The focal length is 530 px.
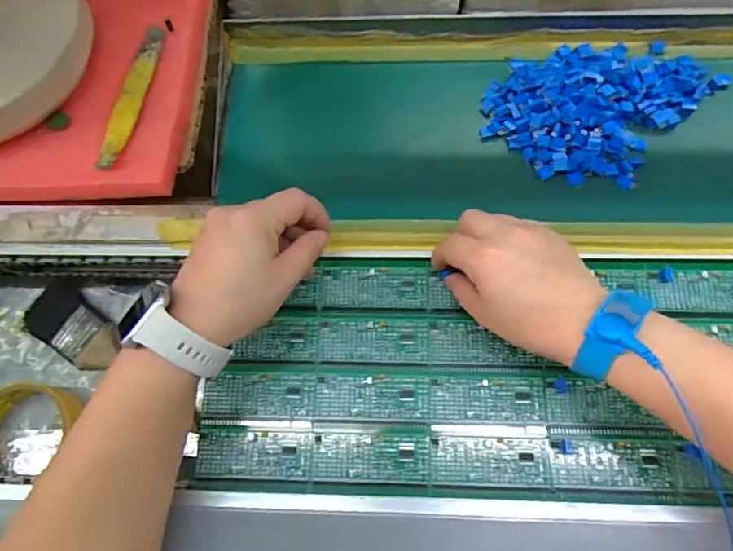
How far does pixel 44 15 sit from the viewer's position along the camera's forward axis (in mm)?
422

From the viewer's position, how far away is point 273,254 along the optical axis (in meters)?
0.32

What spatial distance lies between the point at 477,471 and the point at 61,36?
460 mm

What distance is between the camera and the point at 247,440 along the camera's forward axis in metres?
0.37

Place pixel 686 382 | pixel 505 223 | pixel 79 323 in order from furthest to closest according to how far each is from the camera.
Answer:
pixel 79 323 > pixel 505 223 > pixel 686 382

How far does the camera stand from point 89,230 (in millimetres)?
416

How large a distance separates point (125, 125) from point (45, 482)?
0.826 feet

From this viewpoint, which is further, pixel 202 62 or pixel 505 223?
pixel 202 62

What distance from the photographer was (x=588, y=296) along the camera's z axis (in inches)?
12.36

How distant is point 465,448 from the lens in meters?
0.36

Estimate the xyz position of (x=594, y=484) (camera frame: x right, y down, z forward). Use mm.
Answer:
(151, 138, 351)

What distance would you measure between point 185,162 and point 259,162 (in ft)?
0.19

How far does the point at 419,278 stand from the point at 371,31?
21.9 cm

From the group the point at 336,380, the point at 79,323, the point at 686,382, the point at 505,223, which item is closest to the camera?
the point at 686,382

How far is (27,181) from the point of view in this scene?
0.41 m

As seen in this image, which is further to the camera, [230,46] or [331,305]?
[230,46]

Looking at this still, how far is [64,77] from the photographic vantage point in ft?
1.40

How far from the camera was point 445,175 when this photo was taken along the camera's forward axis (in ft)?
1.41

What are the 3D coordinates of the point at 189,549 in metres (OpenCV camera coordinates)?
(-0.114, 0.176, 0.340)

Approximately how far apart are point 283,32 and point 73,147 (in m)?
0.20

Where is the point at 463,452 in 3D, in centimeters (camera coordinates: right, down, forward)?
(6.6, 12.1, 36.3)

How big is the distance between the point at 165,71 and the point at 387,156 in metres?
0.19

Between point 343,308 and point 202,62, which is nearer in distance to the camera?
point 343,308
